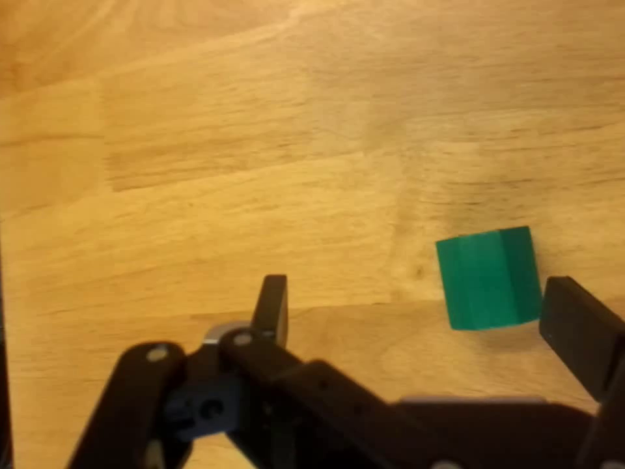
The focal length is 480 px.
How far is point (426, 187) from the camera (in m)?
0.229
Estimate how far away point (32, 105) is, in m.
0.312
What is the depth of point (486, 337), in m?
0.219
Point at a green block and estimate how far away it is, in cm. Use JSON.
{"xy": [486, 259], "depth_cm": 18.5}
